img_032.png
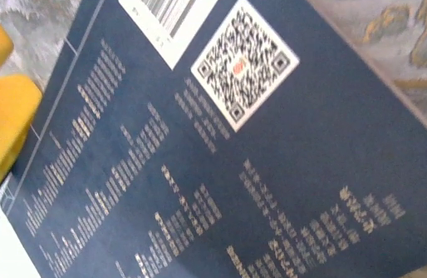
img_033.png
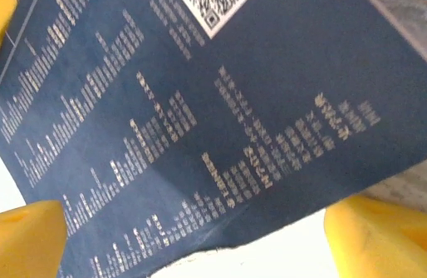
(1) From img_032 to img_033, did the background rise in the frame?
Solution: yes
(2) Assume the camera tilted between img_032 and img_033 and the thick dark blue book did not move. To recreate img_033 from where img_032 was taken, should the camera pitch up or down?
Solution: down
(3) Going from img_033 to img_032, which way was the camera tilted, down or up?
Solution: up
